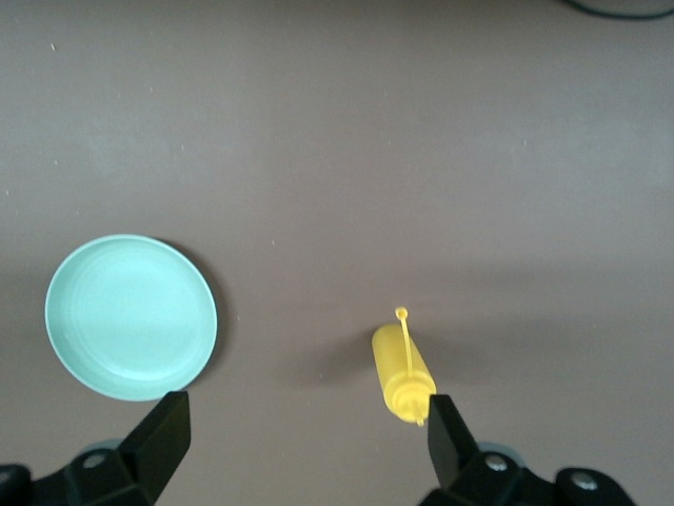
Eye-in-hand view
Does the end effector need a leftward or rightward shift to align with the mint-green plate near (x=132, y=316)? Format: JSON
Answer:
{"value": "left"}
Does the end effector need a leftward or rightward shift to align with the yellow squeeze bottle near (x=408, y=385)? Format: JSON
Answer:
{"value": "right"}
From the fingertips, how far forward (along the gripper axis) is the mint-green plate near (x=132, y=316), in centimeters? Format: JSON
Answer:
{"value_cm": 32.5}
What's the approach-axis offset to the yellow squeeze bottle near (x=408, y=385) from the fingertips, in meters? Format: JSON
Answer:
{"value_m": 0.185}
